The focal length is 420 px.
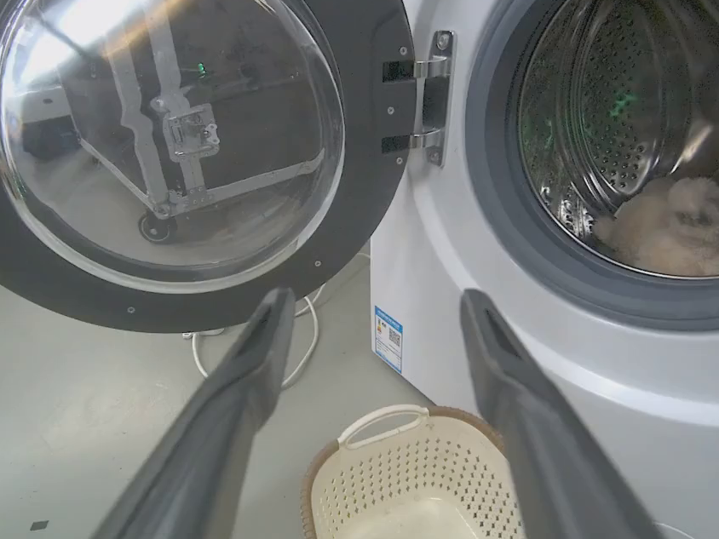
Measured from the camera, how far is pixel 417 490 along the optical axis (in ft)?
1.81

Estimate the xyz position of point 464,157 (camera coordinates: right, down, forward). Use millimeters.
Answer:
(118, -126, 468)

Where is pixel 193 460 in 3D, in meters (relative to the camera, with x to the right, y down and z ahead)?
(-0.026, 0.030, 0.064)

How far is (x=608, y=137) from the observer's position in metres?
0.68

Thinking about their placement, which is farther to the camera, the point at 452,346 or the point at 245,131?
the point at 452,346

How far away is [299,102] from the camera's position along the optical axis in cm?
33.1

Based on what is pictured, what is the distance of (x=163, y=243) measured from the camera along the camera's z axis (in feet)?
1.18

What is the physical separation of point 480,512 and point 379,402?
238 millimetres

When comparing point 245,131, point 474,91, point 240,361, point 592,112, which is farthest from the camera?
point 592,112

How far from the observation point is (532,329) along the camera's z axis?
46.7cm

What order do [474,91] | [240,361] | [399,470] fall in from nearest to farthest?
[240,361]
[474,91]
[399,470]

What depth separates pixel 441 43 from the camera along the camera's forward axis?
43.4 centimetres

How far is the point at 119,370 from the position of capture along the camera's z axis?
2.560ft

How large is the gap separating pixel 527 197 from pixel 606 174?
0.32 meters

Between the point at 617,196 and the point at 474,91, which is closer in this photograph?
the point at 474,91

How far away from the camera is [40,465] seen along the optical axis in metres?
0.61

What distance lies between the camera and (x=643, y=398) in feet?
1.25

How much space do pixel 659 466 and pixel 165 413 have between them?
2.264 feet

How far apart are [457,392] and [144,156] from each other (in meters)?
0.49

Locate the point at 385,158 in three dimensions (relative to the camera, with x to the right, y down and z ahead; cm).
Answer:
(2.8, -12.1, 45.9)

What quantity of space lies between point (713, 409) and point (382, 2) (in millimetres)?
455

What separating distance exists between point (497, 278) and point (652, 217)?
0.22 meters
